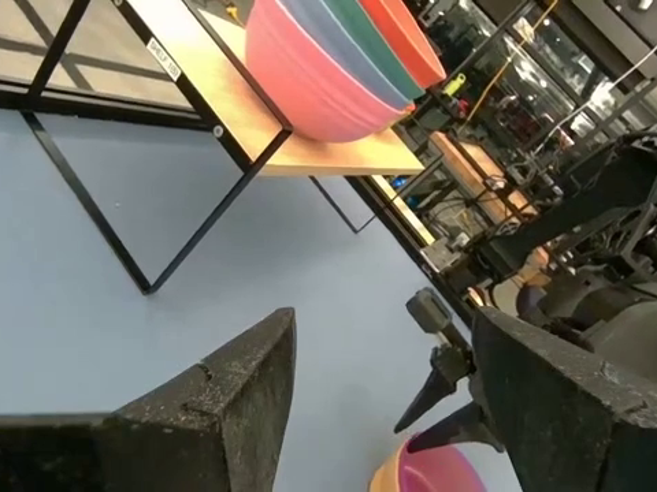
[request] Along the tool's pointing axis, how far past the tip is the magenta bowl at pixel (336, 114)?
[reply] about 251 millimeters
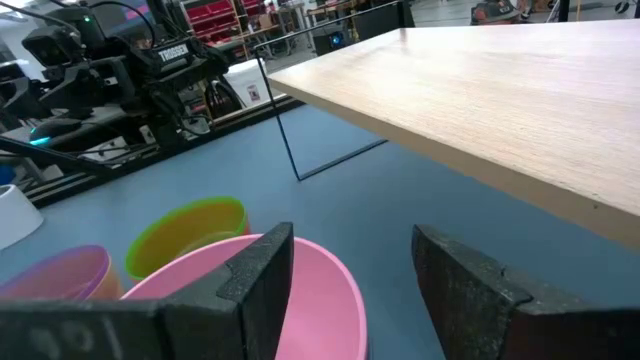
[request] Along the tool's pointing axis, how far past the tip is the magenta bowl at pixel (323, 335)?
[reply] about 70 millimeters
